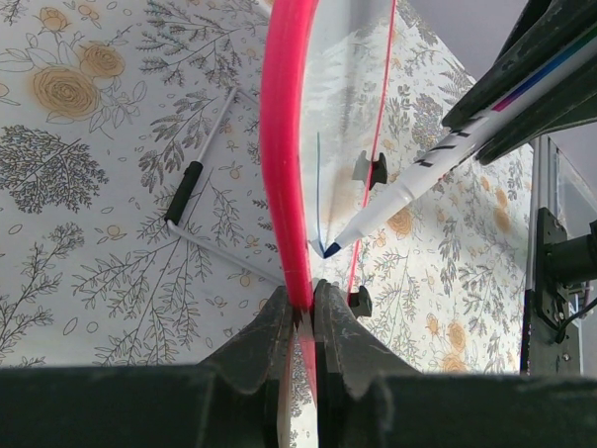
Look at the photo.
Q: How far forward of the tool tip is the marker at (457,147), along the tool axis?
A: 2.8 cm.
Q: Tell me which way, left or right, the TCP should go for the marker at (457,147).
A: Right.
